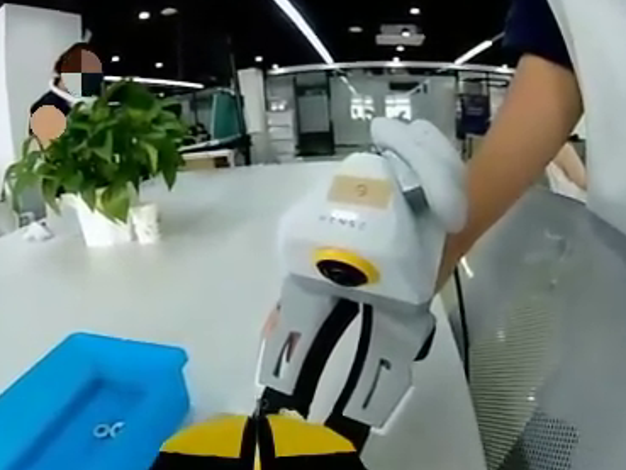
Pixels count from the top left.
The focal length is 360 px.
What's the distance from my viewpoint to the spot at column 290, row 38? Roughly is fine.
488 centimetres
Need the camera-distance difference: the spot at column 95, row 106 minus the spot at column 433, row 440. Roughly is fine.
37 centimetres
Estimate how far from the lens the spot at column 160, row 360 is. Roughly is fine.
24 centimetres
The spot at column 31, row 401 further away than the spot at column 14, row 202? (Y/N)
N
Report the depth value at the spot at column 284, row 374. Roughly is fine.
18 centimetres
